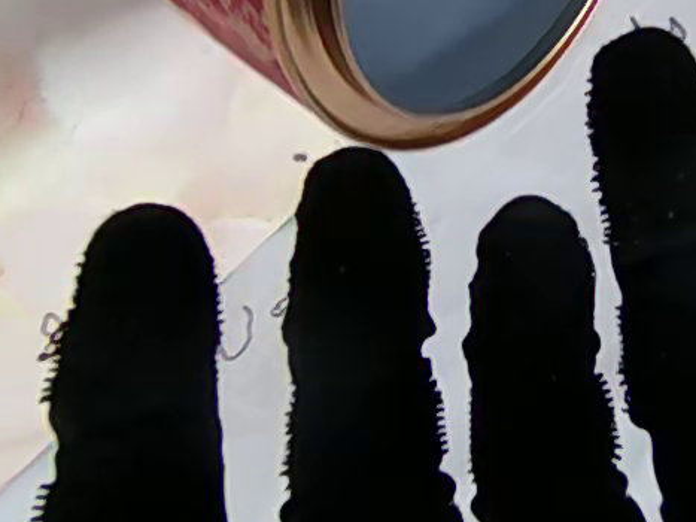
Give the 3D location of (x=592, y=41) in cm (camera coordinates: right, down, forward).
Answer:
(15.2, -13.7, 48.0)

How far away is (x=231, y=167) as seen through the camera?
15.21 inches

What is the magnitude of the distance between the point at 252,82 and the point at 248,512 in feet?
0.589

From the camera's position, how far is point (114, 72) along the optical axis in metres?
0.321

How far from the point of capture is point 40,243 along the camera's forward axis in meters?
0.343

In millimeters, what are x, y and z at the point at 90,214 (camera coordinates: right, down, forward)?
(-98, -20, 351)

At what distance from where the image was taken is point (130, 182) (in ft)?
1.163

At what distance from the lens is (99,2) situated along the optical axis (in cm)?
30.0

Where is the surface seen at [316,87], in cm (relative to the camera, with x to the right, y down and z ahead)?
(-0.5, -3.1, 14.5)

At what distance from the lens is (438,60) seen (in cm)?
15.7

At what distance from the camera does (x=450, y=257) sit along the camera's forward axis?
41.9 centimetres

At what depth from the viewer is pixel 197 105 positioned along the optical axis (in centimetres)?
35.4

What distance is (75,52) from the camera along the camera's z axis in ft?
1.003
